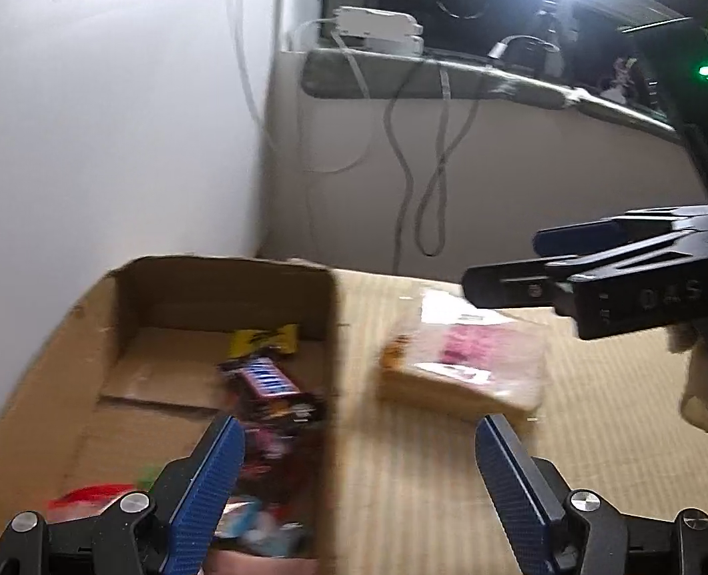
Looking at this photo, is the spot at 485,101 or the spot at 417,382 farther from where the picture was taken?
spot at 485,101
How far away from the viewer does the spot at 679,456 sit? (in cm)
21.7
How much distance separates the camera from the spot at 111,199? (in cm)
26.3
